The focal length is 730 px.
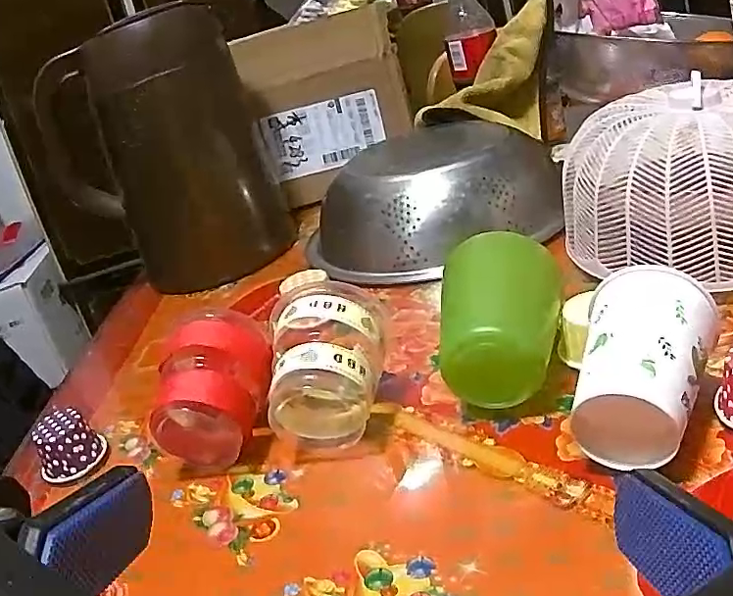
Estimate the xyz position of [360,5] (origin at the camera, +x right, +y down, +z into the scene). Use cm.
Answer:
(-0.8, -31.4, 74.0)

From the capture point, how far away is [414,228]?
55.7 centimetres

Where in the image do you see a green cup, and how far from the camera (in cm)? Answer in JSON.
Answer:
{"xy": [498, 318], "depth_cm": 36.1}

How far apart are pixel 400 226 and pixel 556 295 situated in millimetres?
197

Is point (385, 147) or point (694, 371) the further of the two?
point (385, 147)

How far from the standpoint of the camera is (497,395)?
36.7cm

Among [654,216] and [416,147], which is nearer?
[654,216]

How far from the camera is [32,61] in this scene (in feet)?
3.80

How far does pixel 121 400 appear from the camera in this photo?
51.3cm

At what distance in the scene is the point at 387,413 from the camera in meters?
0.41

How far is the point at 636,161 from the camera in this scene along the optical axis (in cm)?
42.9

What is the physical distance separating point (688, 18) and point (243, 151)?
22.72 inches

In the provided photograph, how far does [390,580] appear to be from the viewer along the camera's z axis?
299mm

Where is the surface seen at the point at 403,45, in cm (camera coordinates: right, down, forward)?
(3.9, -27.5, 76.1)

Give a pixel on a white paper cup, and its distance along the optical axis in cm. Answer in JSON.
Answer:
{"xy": [639, 368], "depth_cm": 29.3}

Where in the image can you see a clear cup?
[324,368]

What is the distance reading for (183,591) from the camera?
323mm

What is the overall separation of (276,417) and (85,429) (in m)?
0.14

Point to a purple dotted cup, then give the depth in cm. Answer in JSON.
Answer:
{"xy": [67, 445], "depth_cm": 42.3}

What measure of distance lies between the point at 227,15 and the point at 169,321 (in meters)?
0.71

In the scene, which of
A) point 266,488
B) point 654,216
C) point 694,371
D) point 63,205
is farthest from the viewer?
point 63,205
